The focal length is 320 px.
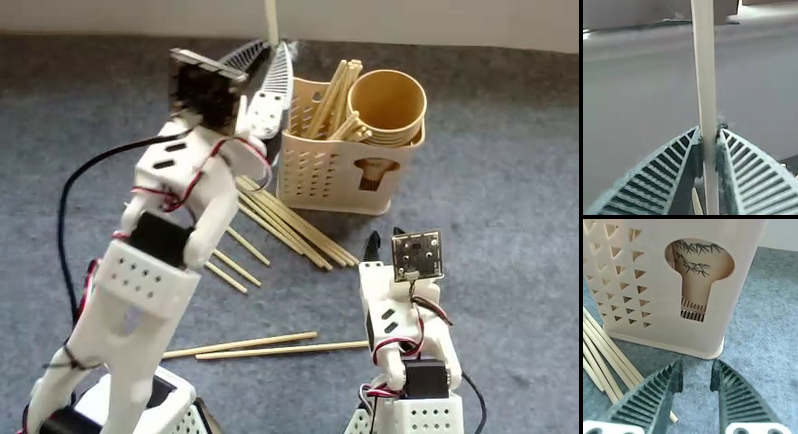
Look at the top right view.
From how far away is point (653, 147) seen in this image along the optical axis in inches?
18.40

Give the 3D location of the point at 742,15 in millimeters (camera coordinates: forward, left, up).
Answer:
(397, -66, 118)

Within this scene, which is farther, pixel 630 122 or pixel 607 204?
pixel 630 122

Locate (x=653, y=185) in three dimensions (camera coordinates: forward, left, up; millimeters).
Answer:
(98, 11, -23)

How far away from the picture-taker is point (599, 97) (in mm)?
412

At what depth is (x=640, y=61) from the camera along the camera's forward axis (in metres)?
0.405

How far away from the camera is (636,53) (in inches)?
14.69

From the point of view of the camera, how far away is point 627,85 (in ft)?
1.364

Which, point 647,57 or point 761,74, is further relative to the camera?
point 761,74

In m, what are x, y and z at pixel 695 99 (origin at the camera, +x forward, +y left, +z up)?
(0.453, -0.007, 0.012)

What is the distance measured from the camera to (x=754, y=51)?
17.52 inches

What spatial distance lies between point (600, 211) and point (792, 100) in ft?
1.508

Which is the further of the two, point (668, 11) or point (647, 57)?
point (647, 57)

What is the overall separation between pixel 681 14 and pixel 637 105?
0.142 m

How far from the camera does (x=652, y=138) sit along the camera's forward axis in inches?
18.13

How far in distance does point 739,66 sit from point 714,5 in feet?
0.389

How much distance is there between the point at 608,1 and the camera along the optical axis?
12.99 inches

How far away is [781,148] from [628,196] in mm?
482

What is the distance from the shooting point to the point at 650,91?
0.429 meters

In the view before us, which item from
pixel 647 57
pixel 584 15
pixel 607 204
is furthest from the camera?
pixel 647 57

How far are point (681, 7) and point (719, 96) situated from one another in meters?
0.156

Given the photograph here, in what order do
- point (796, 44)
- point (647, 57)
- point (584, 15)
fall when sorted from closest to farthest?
point (584, 15)
point (647, 57)
point (796, 44)

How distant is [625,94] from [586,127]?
6.6 cm
